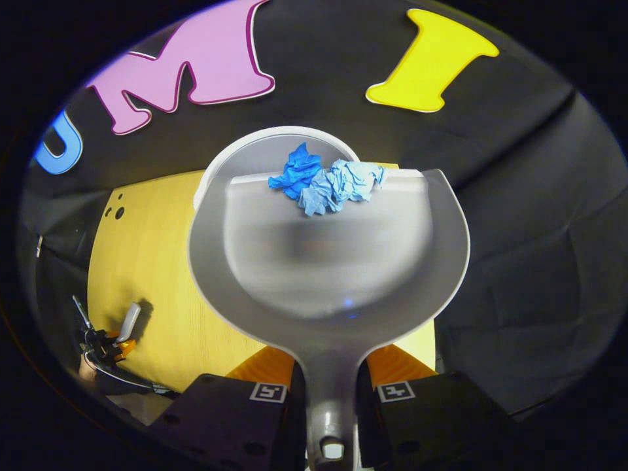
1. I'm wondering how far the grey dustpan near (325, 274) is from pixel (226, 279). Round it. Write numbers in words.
three inches
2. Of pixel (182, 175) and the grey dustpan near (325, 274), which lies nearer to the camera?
the grey dustpan near (325, 274)
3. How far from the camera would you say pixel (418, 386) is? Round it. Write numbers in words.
two inches
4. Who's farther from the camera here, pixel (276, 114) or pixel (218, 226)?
pixel (276, 114)
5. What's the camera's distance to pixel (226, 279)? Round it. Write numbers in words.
six inches
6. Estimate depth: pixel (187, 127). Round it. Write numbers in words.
thirteen inches
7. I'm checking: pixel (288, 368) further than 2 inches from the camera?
yes
